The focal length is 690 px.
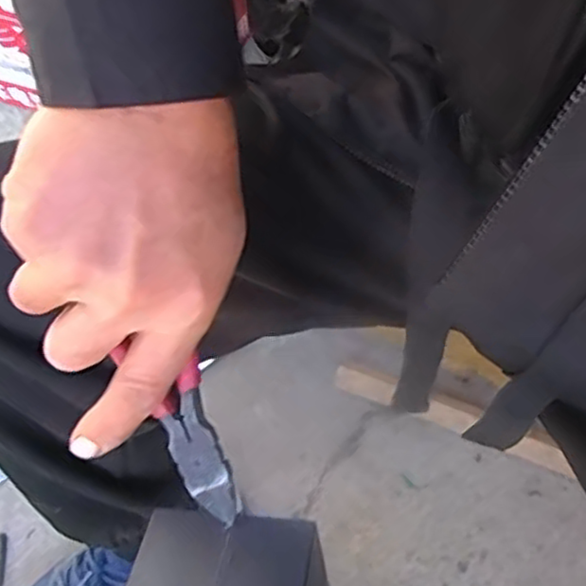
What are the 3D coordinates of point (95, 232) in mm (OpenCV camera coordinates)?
(-68, -21, 244)

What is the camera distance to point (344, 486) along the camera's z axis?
0.77m

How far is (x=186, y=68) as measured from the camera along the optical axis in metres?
0.24

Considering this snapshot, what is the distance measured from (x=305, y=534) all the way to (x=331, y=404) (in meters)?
0.54

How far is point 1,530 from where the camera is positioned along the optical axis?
31.00 inches

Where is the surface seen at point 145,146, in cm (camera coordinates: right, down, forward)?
(-5.2, -5.2, 24.7)

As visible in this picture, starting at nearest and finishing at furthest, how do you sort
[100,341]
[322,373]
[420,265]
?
[100,341] → [420,265] → [322,373]

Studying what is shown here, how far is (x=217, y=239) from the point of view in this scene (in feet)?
0.86

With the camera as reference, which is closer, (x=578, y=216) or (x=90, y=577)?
(x=578, y=216)

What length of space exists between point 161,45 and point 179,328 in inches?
3.99

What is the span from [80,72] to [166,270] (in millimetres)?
73

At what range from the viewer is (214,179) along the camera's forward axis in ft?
0.85

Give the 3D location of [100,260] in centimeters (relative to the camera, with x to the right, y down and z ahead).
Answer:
(-6.6, -1.1, 24.4)

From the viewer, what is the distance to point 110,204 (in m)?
0.24

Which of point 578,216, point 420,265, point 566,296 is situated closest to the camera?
point 578,216

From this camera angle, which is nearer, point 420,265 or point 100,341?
point 100,341

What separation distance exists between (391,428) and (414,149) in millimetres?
468

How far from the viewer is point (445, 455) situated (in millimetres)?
783

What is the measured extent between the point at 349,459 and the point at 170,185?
0.59m

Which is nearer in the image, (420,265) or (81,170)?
(81,170)

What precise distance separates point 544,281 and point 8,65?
0.65 metres

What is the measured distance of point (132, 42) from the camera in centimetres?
23.2

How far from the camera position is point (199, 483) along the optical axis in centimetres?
29.2
